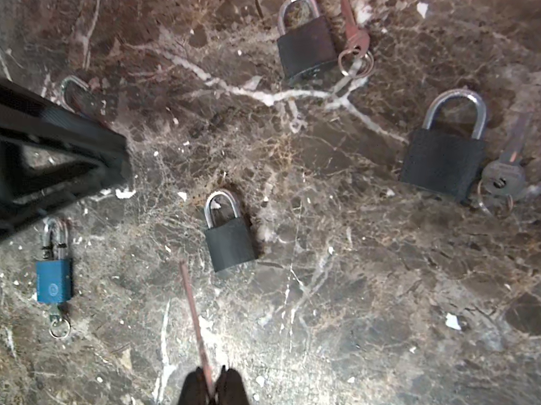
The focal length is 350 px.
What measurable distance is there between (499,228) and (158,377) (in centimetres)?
23.4

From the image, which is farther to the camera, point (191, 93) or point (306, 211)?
point (191, 93)

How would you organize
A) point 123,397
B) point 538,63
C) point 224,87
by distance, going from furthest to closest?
point 123,397
point 224,87
point 538,63

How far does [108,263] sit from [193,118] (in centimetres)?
13.5

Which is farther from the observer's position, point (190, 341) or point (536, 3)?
point (190, 341)

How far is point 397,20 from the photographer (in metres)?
0.211

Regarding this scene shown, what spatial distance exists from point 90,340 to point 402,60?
30.2 cm

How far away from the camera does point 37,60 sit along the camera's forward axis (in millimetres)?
314

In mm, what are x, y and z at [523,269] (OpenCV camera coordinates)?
(117, 29, 191)

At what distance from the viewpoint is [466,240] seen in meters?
0.198

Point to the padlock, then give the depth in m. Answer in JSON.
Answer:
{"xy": [229, 237], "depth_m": 0.225}

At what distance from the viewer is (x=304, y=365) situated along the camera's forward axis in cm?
22.2

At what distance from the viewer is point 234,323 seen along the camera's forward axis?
23.7 centimetres

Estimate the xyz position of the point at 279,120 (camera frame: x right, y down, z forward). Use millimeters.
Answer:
(4, -50, 231)

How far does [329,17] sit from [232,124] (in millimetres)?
87

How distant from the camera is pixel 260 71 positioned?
9.30 inches

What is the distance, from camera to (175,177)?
0.256 meters

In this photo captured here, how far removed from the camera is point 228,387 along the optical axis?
0.267 ft

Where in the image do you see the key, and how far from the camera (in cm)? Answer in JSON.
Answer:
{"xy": [193, 315], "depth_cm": 24.0}

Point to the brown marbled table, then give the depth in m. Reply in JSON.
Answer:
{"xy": [468, 380], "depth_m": 0.197}
